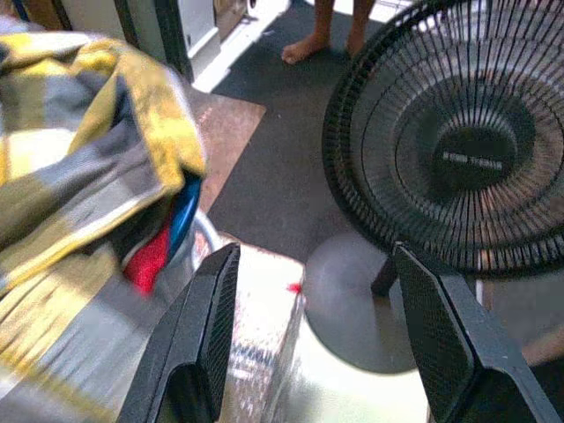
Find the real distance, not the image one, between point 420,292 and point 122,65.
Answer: About 21.8 centimetres, straight-line.
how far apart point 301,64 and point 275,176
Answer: Roughly 45.9 centimetres.
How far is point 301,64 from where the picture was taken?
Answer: 114.5 centimetres from the camera.
